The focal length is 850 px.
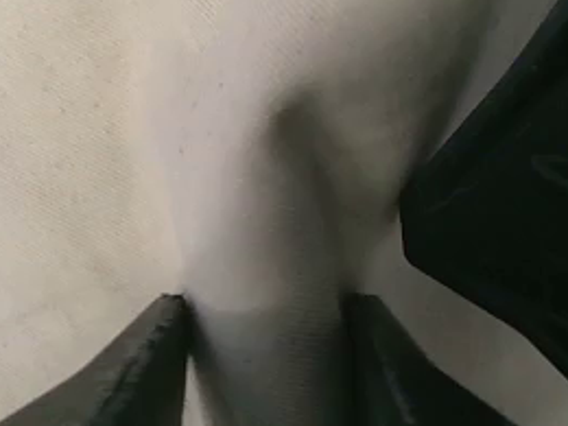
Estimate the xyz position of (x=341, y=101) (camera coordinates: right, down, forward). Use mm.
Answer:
(9, -16, 125)

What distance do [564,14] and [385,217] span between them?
0.058 metres

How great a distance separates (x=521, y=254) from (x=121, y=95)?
0.082m

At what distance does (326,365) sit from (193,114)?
47 millimetres

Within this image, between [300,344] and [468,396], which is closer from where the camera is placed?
[468,396]

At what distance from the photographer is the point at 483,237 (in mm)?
111

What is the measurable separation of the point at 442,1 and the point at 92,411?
0.234 feet

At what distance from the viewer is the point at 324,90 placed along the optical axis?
0.411ft

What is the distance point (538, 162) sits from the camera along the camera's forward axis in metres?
0.098

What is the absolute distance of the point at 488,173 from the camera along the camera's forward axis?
10.6cm

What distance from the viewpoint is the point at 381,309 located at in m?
0.134

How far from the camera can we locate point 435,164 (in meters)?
0.118

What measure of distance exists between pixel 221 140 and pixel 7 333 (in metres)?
0.064

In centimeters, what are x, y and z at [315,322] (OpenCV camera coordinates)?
(0.5, 1.7, 13.5)

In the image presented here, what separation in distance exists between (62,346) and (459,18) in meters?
0.098

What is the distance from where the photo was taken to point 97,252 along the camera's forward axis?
0.531 feet

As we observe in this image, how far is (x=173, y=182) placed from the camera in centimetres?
14.9

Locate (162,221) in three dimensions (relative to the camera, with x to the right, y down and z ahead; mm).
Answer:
(-22, 1, 157)

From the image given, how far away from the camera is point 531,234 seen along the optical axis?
0.338 ft
